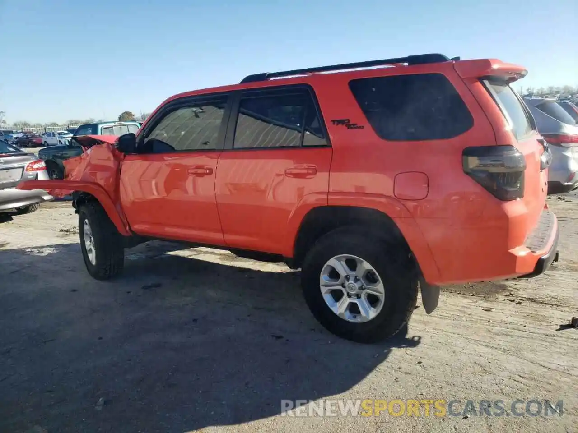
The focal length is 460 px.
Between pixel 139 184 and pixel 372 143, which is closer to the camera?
pixel 372 143

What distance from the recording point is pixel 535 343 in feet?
10.8

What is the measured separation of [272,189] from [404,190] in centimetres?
108

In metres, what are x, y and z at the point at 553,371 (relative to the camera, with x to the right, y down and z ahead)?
(1.69, 0.99, 2.92)

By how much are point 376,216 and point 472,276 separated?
72 cm

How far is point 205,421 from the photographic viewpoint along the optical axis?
2.60 meters

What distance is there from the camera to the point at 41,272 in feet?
18.2

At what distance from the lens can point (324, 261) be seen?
3.43m

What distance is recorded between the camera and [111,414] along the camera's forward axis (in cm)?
269

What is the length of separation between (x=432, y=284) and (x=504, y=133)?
3.48 feet

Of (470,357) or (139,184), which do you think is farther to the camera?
(139,184)

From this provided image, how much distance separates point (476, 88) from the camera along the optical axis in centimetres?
291

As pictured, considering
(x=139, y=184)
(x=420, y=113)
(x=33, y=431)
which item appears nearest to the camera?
(x=33, y=431)

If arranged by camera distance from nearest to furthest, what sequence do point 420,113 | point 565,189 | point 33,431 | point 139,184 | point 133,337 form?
1. point 33,431
2. point 420,113
3. point 133,337
4. point 139,184
5. point 565,189

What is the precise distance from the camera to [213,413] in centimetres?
267

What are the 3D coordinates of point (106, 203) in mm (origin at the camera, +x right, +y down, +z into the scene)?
(-1959, -138, 4906)

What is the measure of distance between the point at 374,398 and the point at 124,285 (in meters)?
3.25

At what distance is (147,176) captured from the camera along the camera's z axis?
4.52 meters

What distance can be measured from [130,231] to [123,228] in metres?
0.08

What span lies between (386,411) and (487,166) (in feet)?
5.13

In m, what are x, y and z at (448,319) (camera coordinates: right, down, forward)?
(1.32, 0.85, 3.79)

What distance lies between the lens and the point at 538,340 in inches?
131
